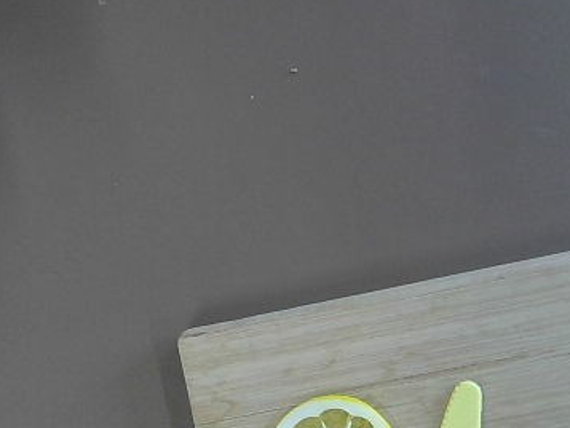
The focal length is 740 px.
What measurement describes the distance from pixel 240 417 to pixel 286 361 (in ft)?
0.104

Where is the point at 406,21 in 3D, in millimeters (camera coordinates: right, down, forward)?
(54, -85, 340)

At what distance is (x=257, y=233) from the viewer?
0.336 meters

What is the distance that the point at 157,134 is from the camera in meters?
0.339

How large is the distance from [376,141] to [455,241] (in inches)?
2.27

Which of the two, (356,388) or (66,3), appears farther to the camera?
(66,3)

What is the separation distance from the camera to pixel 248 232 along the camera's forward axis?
33.6 cm

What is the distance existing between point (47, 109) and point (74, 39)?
0.034 metres

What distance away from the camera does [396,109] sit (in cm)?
33.8

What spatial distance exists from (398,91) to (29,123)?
6.56 inches

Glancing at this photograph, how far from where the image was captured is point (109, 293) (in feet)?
1.101

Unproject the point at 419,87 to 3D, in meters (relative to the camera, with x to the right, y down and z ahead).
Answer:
(0.060, -0.056, 0.339)

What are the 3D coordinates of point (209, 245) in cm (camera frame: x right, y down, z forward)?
(-3.4, 1.4, 33.6)

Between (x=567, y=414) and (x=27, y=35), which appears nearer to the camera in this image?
(x=567, y=414)

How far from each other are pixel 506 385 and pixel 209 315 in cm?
13.4

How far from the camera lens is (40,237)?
1.105 feet

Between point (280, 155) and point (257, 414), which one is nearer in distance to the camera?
point (257, 414)

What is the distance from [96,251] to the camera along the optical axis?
13.25 inches

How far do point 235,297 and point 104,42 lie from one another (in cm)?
12.9

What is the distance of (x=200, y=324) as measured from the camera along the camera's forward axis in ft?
1.098

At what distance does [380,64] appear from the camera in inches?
13.35
